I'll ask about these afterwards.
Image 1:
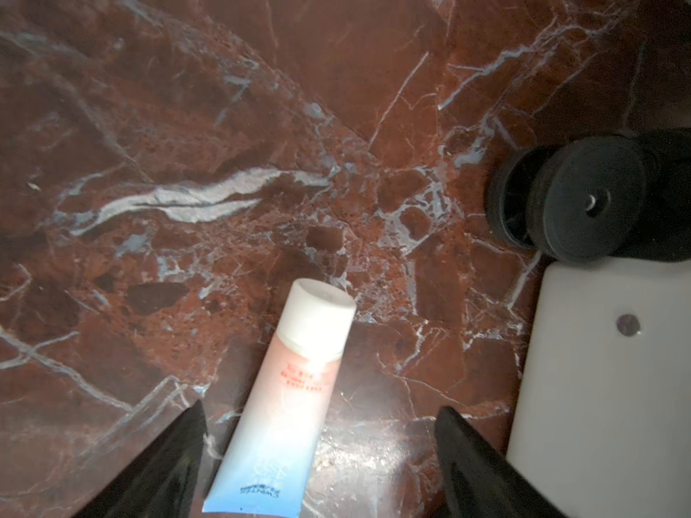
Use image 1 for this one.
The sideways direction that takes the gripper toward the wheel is right.
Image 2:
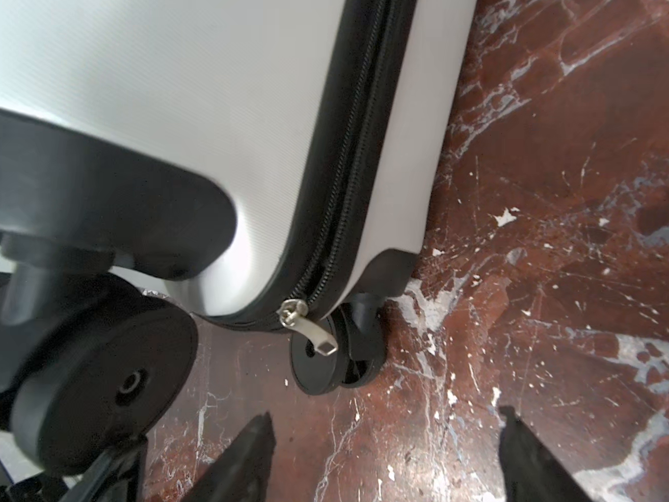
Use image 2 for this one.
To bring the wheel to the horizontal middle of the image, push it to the right.
